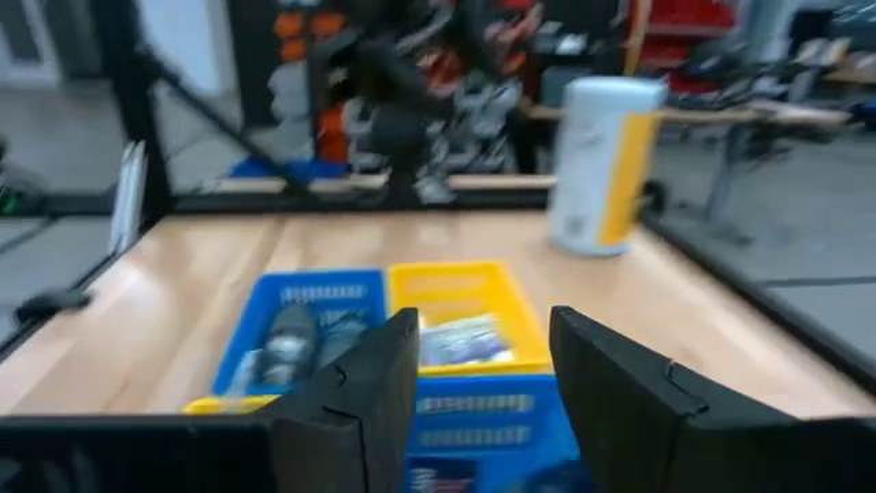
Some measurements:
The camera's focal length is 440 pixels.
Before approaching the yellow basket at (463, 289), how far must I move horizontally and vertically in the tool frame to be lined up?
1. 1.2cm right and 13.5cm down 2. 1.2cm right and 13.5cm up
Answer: 1
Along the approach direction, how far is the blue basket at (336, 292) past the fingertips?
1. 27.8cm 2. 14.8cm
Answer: 1
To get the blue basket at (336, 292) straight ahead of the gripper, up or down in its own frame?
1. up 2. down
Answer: 2
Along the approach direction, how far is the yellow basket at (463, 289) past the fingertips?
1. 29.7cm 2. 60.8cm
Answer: 1
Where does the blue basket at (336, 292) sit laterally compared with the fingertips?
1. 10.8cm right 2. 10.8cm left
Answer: 2
